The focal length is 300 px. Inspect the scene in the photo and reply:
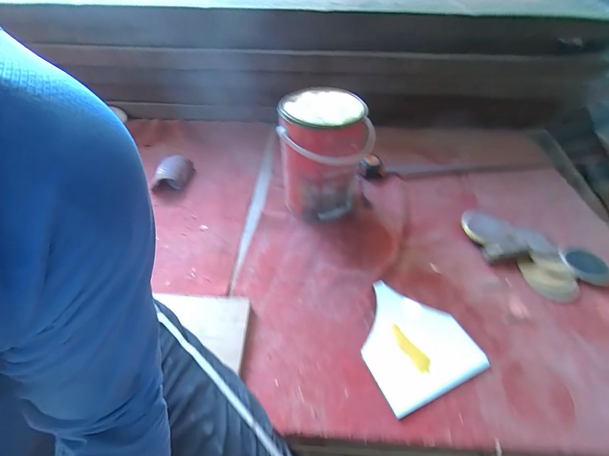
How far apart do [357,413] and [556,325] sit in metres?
0.40

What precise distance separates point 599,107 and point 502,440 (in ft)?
5.20

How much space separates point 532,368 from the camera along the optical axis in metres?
0.49

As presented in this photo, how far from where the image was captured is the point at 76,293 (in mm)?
146

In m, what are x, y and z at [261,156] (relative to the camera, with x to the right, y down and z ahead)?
(-0.123, -0.206, 0.863)

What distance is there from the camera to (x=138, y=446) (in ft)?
0.86

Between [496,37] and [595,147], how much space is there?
3.184 feet

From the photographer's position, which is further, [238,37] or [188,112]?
[188,112]

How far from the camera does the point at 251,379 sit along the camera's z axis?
0.47 meters

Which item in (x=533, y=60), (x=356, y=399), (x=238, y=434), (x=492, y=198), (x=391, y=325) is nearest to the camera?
(x=238, y=434)

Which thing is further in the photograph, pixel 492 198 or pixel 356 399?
pixel 492 198

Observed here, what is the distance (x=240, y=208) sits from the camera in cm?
73.4

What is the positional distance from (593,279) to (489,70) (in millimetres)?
662

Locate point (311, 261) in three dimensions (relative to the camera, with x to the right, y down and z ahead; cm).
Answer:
(1.5, 7.1, 63.5)

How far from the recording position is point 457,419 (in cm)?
43.8

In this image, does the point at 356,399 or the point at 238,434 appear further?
the point at 356,399

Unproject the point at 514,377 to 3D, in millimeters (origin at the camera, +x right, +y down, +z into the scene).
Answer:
(344, 245, 488)

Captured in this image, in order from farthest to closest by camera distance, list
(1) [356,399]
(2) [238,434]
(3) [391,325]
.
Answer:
1. (3) [391,325]
2. (1) [356,399]
3. (2) [238,434]

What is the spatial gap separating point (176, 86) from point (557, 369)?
1.26 meters

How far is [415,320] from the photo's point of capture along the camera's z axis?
0.54 metres

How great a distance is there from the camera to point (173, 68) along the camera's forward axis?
100.9 centimetres

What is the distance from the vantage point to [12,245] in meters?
0.11

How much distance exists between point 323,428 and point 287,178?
1.650ft
